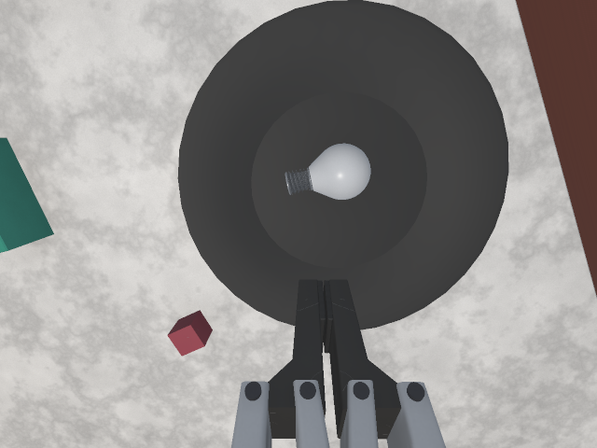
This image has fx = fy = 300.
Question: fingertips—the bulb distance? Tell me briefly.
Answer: Around 92mm to the bulb.

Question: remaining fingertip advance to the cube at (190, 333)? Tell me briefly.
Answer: The cube at (190, 333): 61mm.

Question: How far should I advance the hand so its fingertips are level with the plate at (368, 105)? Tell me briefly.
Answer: Close to 140mm.

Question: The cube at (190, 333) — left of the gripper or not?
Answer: yes

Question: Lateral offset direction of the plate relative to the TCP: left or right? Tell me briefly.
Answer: Right for the plate.

